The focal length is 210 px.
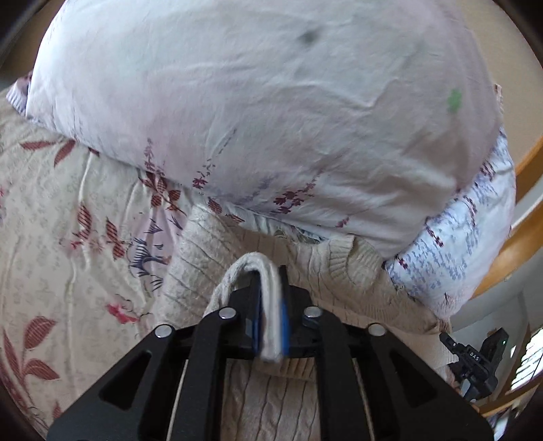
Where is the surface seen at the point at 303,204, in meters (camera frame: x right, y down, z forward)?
(0.025, -0.013, 0.155)

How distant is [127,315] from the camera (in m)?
0.093

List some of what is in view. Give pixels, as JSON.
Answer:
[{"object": "beige cable-knit sweater", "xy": [210, 258]}, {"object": "floral bedspread", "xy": [51, 237]}]

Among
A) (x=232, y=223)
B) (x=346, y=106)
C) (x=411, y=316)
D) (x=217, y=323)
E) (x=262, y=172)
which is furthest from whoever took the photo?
(x=411, y=316)

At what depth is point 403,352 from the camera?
5.1 centimetres

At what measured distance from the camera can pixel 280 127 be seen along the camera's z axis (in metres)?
0.100

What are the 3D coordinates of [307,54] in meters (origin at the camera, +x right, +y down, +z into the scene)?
(0.018, -0.078, 0.073)

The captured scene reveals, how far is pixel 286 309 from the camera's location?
0.273ft

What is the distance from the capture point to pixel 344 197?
0.147m

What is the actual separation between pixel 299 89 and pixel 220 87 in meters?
0.038

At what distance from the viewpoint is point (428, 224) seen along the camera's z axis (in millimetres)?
250

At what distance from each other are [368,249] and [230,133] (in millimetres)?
189

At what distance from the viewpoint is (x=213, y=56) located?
2.82 inches

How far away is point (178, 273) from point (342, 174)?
0.388 feet

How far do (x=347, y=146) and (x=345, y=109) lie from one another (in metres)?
0.024

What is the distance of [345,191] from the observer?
0.463ft

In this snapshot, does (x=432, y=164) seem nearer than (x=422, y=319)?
Yes

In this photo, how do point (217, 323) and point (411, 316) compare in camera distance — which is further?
point (411, 316)
